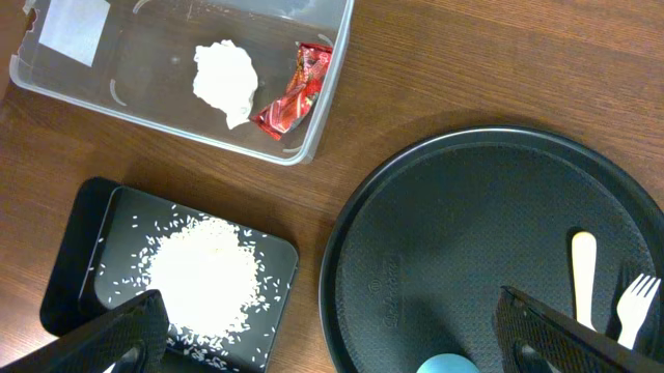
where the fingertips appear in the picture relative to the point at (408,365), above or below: above
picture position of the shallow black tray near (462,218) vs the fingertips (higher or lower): higher
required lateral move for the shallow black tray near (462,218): right
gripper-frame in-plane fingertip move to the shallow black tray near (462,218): right by 14 centimetres / down by 12 centimetres
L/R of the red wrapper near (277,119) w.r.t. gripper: left
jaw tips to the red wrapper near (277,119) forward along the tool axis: 30 centimetres
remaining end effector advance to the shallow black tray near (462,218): 25 centimetres
